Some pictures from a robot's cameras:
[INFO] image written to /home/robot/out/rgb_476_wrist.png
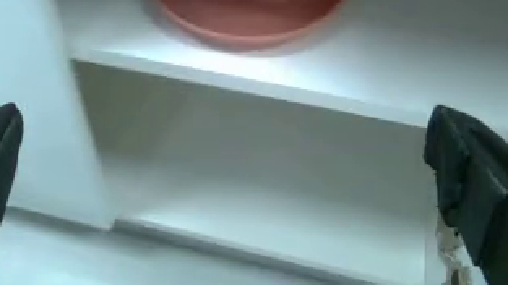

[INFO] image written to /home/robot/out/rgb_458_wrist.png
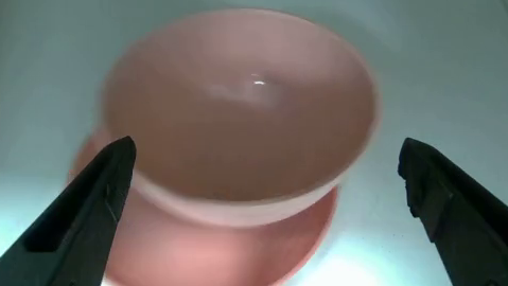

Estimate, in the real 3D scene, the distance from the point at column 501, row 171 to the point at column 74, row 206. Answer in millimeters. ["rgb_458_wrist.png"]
221
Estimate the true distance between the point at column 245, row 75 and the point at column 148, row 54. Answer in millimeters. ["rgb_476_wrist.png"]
78
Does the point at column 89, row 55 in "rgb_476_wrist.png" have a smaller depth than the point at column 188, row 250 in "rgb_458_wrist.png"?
No
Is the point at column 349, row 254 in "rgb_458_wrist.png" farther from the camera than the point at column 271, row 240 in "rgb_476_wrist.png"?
No
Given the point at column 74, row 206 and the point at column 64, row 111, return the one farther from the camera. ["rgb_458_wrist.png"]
point at column 64, row 111
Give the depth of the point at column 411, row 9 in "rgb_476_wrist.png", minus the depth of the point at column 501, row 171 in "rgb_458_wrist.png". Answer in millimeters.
243
